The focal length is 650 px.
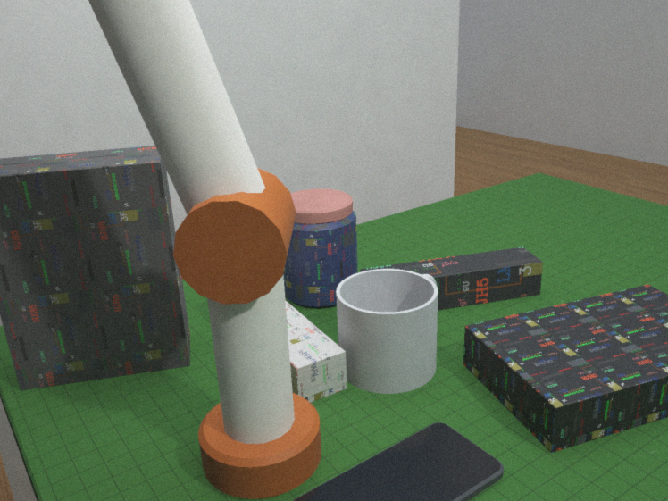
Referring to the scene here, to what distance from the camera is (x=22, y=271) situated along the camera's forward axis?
0.542m

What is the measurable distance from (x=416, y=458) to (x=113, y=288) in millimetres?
292

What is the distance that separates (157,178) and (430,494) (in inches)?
12.67

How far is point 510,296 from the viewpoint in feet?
2.298

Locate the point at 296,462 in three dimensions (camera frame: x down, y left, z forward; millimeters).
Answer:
(145, 26, 445)

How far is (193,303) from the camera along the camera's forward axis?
72.7 cm

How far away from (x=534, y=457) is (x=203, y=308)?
15.21 inches

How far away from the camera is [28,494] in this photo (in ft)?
3.321

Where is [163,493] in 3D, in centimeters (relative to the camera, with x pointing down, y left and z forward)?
(17.0, 11.9, 45.8)

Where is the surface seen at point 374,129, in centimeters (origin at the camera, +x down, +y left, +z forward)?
(-22.0, -7.4, 118.0)

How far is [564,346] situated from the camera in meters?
0.533

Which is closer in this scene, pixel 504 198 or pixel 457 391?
pixel 457 391

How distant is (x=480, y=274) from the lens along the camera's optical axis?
681 mm

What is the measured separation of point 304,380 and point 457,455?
0.138 metres

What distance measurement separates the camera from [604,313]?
58.1 centimetres

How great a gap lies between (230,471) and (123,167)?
25.4cm

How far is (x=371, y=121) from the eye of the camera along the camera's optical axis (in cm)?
117.1

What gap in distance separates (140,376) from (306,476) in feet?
0.702

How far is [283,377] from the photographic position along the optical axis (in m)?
0.443
